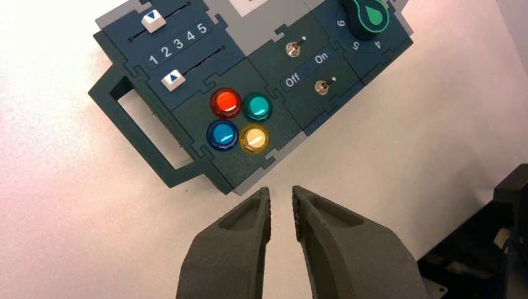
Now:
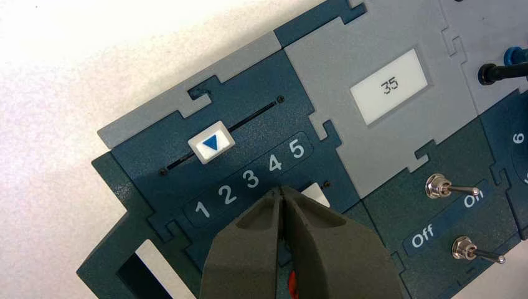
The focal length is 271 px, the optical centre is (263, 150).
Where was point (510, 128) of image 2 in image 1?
[334, 17]
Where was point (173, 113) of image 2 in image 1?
[133, 11]
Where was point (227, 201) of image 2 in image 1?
[167, 55]
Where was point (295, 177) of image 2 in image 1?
[203, 43]
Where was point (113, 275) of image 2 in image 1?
[108, 94]
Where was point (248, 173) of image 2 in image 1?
[176, 40]
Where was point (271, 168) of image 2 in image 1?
[189, 38]
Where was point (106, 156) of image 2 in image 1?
[100, 32]
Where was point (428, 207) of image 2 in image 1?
[292, 62]
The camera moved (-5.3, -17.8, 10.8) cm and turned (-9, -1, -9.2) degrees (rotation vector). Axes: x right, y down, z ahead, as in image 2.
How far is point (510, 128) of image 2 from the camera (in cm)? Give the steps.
In image 1: (334, 17)
Lens distortion: small
With the camera's turn undone = (334, 17) rotated by (9, 1, 9.2) degrees = (372, -26)
Shift in y = -26 - 128 = -154 px
Pixels from centre = -26 - 150 = -176 px
Depth = (focal length * move down - pixels from centre * move ahead) / shift = (271 * (-17.8) - (-176) * 10.8) / (-154) = (-4823.8 - (-1900.8)) / (-154) = -2923 / (-154) = 19.0 cm
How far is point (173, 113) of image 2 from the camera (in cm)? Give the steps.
In image 1: (133, 11)
Lens distortion: small
With the camera's turn undone = (133, 11) rotated by (9, 1, 9.2) degrees = (155, -68)
Shift in y = -68 - 113 = -181 px
Pixels from centre = -68 - 150 = -218 px
Depth = (focal length * move down - pixels from centre * move ahead) / shift = (271 * (-17.8) - (-218) * 10.8) / (-181) = (-4823.8 - (-2354.4)) / (-181) = -2469.4 / (-181) = 13.6 cm
